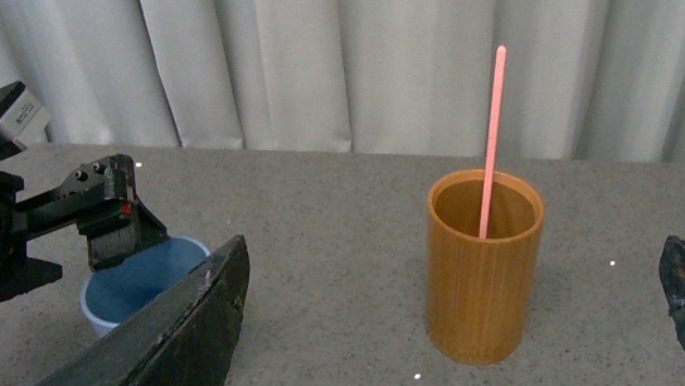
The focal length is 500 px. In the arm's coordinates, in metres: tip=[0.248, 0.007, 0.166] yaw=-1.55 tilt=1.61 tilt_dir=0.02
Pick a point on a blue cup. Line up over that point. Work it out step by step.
Blue cup: pixel (116, 293)
Going straight down, the gripper lands: below the image
Gap right in the image ~ -0.209 m
Gap up in the image ~ 0.169 m
Image right, in the arm's axes = (cos(yaw), sin(yaw)) = (cos(-1.55), sin(-1.55)) = (0.021, -1.000)
Image up, in the arm's axes = (-sin(yaw), cos(yaw)) = (1.000, 0.021)
Move = gap right * image right + gap up * image up = -0.209 * (0.021, -1.000) + 0.169 * (1.000, 0.021) = (0.165, 0.213) m
Goal = tip + move = (0.248, 0.007) + (0.165, 0.213) = (0.413, 0.220) m
Distance to move = sqrt(0.165**2 + 0.213**2) = 0.269 m
Already lined up (within 0.02 m)? 0.269 >= 0.02, so no
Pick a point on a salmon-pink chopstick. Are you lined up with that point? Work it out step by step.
Salmon-pink chopstick: pixel (491, 170)
Going straight down, the gripper lands: below the image
Gap right in the image ~ 0.053 m
Gap up in the image ~ 0.244 m
Image right, in the arm's axes = (cos(yaw), sin(yaw)) = (cos(-1.55), sin(-1.55)) = (0.021, -1.000)
Image up, in the arm's axes = (-sin(yaw), cos(yaw)) = (1.000, 0.021)
Move = gap right * image right + gap up * image up = 0.053 * (0.021, -1.000) + 0.244 * (1.000, 0.021) = (0.245, -0.048) m
Goal = tip + move = (0.248, 0.007) + (0.245, -0.048) = (0.493, -0.041) m
Distance to move = sqrt(0.245**2 + (-0.048)**2) = 0.250 m
Lined up (within 0.02 m)? 0.250 >= 0.02, so no
